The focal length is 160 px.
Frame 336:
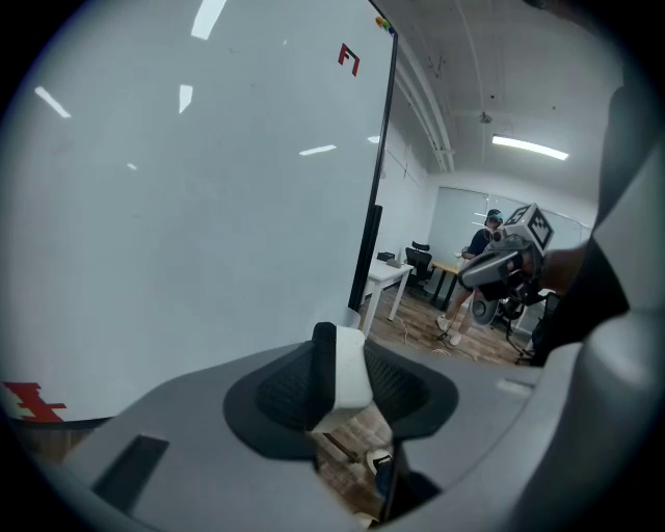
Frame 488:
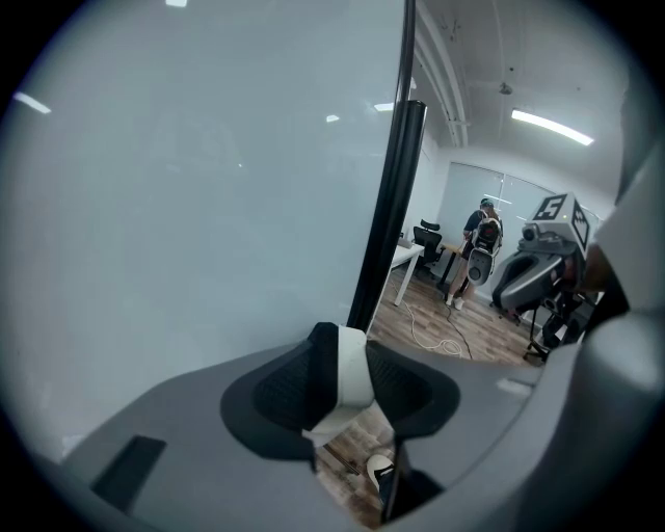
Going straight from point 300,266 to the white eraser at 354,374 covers 0.08 meters.
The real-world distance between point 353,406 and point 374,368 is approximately 0.03 meters.
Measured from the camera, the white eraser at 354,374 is 0.09 meters away.
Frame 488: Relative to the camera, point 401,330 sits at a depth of 1.42 meters.
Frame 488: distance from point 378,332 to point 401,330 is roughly 0.26 meters
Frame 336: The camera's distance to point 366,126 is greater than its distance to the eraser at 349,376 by 0.14 meters.
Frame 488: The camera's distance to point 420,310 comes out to 1.75 meters.
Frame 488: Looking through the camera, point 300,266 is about 0.09 meters away.
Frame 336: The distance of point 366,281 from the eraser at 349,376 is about 0.29 meters.
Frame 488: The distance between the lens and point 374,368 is 0.09 meters.
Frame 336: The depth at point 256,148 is 0.13 meters.
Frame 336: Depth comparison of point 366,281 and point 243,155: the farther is point 366,281.
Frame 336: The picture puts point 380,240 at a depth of 2.22 meters.
